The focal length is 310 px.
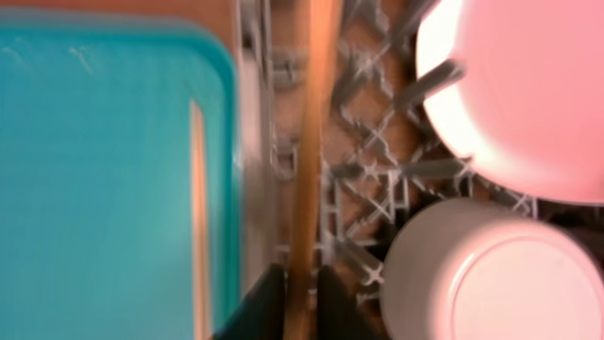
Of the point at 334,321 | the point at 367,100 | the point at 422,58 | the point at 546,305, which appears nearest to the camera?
the point at 334,321

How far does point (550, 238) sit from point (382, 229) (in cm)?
9.8

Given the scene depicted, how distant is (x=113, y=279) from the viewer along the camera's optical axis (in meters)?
0.22

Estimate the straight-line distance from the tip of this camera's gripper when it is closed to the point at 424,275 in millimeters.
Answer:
94

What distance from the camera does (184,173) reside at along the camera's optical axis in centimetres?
23.0

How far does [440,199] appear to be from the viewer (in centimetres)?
22.3

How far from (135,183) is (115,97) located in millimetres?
66

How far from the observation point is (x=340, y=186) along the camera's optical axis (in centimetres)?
22.8

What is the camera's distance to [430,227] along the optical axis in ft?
0.58

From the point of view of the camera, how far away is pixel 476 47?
21.4 centimetres

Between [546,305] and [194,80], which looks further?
[194,80]

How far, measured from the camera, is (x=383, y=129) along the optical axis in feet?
0.76

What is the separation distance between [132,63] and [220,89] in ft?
0.23

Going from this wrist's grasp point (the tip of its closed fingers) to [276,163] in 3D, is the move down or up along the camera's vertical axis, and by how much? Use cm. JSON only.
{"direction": "up", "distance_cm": 3.8}

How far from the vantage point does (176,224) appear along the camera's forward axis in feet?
0.75

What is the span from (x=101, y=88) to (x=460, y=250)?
26.2cm

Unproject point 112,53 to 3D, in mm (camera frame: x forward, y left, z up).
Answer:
(229, 141, 87)

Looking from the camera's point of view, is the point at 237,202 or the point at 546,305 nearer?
the point at 546,305

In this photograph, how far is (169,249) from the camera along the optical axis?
22.7 centimetres

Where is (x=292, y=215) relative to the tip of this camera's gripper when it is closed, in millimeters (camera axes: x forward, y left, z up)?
(129, 5, 1)

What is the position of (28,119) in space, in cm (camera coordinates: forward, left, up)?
(22.4, 20.0, 3.6)

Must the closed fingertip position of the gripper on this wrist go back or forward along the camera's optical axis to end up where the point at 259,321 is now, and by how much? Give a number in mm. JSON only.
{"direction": "back", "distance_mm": 35}

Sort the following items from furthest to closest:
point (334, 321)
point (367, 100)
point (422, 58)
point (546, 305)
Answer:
1. point (367, 100)
2. point (422, 58)
3. point (546, 305)
4. point (334, 321)

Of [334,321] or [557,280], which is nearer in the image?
[334,321]

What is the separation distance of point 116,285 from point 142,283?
0.72 inches

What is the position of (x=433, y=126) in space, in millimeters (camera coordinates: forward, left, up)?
(207, -91, 29)

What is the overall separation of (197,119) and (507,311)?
0.735 feet
